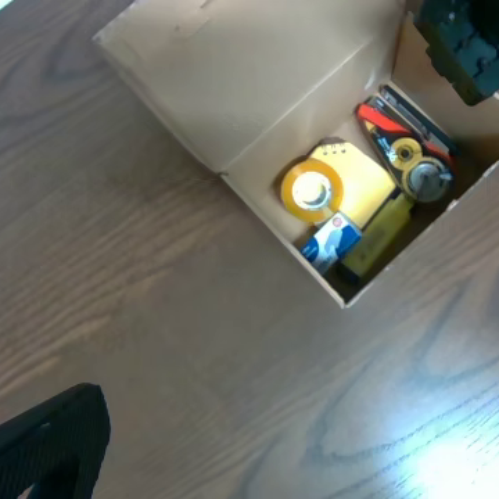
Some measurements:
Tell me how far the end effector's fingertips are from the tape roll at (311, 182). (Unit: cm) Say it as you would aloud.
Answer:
thirty-two centimetres
